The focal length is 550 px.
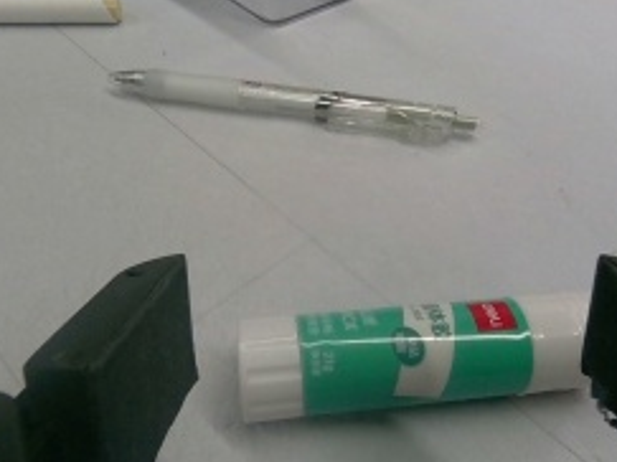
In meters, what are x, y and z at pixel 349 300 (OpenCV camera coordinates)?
(0.013, 0.022, 0.168)

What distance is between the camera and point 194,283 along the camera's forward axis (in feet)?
0.560

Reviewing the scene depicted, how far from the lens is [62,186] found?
197mm

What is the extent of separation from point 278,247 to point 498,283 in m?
0.073

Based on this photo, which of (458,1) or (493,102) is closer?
(493,102)

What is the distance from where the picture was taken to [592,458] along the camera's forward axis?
0.138m

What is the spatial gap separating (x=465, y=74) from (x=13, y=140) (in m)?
0.190

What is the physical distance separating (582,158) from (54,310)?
7.87 inches

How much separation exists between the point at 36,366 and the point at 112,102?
0.184 meters

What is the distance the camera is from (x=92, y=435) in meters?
0.065

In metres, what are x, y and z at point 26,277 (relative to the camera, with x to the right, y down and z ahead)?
(-0.085, 0.014, 0.170)

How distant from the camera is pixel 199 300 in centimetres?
16.7

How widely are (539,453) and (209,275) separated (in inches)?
4.21

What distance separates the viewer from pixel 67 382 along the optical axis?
0.209 ft

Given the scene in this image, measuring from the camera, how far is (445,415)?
14.5 centimetres

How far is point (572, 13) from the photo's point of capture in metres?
0.301

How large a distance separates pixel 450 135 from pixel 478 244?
0.058m

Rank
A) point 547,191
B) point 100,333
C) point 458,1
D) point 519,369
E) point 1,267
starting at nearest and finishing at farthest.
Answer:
point 100,333, point 519,369, point 1,267, point 547,191, point 458,1

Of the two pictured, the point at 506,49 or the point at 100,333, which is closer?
the point at 100,333

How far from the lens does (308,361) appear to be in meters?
0.127

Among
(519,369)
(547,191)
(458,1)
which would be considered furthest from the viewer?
(458,1)

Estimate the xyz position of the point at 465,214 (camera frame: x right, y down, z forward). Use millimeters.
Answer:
(56, -6, 195)

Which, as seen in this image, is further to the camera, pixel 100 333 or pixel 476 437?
pixel 476 437
